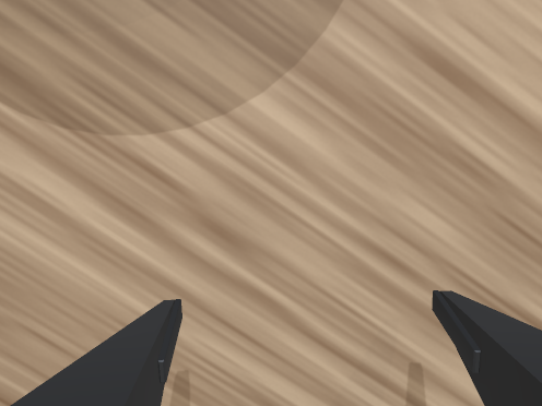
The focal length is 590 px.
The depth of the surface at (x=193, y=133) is 14 cm.
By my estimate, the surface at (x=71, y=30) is 13 cm from the camera.
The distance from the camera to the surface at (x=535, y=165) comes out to 15 cm.
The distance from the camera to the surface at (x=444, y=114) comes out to 14 cm.
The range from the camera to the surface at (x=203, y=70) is 14 cm.
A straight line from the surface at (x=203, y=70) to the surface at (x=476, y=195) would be 7 cm long.
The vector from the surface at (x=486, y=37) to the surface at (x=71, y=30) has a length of 10 cm.
